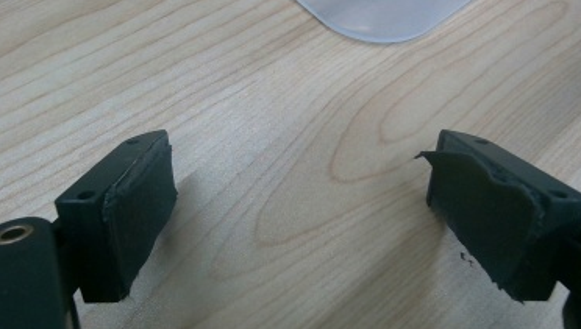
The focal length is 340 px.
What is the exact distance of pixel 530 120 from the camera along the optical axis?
120 mm

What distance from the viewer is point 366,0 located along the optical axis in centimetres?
13.9

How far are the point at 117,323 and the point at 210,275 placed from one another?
2.7 centimetres

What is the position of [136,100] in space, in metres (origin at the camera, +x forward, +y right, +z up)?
(0.117, -0.054, 0.023)

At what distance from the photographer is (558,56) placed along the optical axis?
0.133m

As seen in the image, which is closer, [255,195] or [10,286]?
[10,286]

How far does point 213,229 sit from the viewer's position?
10.0 centimetres

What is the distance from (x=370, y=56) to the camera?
0.128 metres

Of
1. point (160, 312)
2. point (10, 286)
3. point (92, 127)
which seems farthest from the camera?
point (92, 127)

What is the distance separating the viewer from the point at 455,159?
0.082 metres

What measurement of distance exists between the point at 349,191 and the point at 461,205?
3.4 centimetres

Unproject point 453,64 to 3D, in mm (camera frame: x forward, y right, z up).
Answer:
(129, 61, 38)

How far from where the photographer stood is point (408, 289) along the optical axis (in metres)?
0.096

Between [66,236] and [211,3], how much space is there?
0.359 ft

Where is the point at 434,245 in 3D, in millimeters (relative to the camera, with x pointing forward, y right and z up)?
(101, 42, -24)

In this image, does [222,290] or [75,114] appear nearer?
[222,290]

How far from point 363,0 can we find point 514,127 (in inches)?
2.95

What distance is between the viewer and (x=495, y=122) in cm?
11.9

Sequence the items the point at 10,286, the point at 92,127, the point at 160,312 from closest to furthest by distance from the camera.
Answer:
the point at 10,286, the point at 160,312, the point at 92,127

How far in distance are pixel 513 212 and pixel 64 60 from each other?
147 mm

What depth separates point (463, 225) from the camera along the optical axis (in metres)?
0.081

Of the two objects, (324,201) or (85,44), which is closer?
(324,201)
